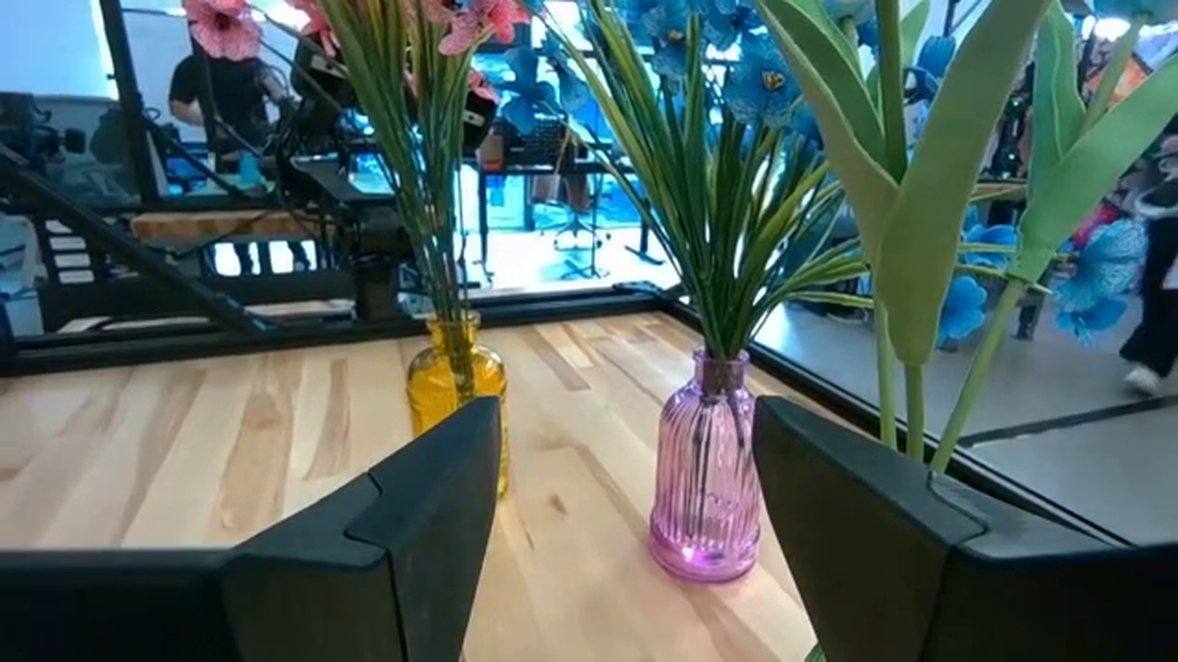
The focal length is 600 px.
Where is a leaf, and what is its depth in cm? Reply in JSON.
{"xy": [1107, 149], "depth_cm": 18.2}
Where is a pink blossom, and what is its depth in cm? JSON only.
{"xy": [227, 34], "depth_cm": 29.7}
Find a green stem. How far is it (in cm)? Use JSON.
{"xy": [970, 396], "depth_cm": 20.2}
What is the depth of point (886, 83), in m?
0.129
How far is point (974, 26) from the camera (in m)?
0.107
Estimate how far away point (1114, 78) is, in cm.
18.8
